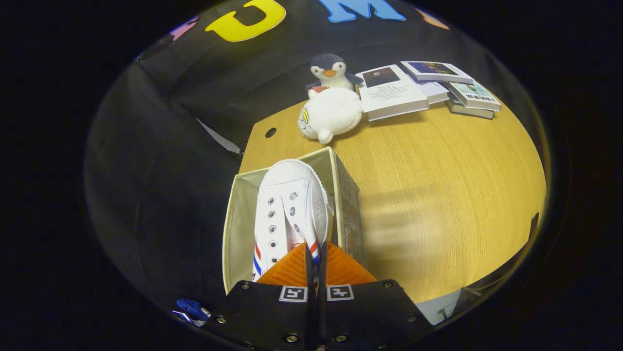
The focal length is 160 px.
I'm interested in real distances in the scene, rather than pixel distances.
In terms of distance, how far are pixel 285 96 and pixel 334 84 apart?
1.209ft

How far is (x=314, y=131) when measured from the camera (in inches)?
15.99

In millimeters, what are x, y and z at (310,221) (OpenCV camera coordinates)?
(-5, 40, 139)

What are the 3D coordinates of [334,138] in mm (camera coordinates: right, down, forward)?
(53, -143, 447)

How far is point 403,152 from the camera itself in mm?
330

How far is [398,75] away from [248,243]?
25.04 inches

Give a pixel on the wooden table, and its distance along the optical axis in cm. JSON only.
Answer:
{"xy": [438, 195], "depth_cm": 25.5}

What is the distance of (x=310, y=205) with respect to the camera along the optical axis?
0.146 meters

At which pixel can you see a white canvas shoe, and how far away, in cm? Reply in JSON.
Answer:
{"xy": [290, 205], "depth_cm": 15.5}

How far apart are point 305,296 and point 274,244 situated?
0.086 m

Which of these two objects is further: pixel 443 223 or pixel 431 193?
pixel 431 193

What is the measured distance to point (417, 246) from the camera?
0.237m

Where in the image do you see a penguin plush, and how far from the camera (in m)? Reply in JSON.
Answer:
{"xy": [330, 70], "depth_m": 0.342}

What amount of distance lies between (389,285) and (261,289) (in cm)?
7.1

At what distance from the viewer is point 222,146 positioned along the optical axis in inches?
35.44

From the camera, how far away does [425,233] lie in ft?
0.787

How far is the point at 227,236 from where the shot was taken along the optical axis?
0.228 metres

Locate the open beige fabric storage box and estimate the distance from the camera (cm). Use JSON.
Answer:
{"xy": [233, 229], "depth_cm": 24.4}

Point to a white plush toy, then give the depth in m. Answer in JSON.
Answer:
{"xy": [330, 115], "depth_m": 0.361}

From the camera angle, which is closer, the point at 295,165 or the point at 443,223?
the point at 295,165

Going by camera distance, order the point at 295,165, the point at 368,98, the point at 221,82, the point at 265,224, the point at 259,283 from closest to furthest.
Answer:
the point at 259,283
the point at 265,224
the point at 295,165
the point at 368,98
the point at 221,82

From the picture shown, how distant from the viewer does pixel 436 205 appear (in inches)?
9.79
